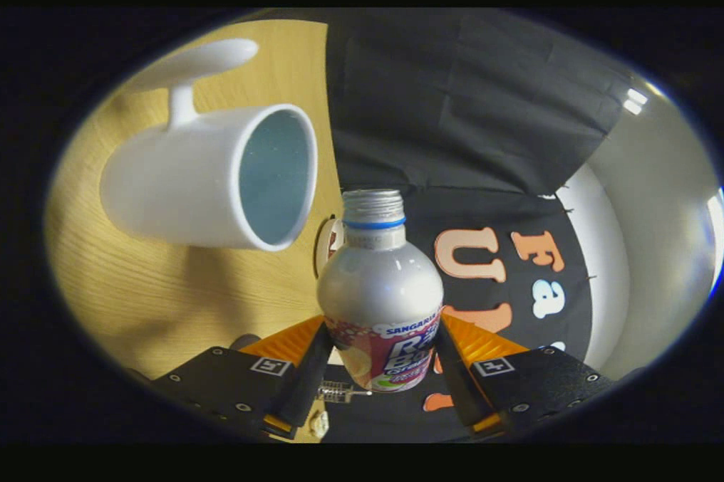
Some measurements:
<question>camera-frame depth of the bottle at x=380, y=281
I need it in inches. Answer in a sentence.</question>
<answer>The distance between the lens and the bottle at x=380, y=281 is 3.7 in.</answer>
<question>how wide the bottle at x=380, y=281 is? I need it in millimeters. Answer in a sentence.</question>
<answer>The true width of the bottle at x=380, y=281 is 59 mm.</answer>
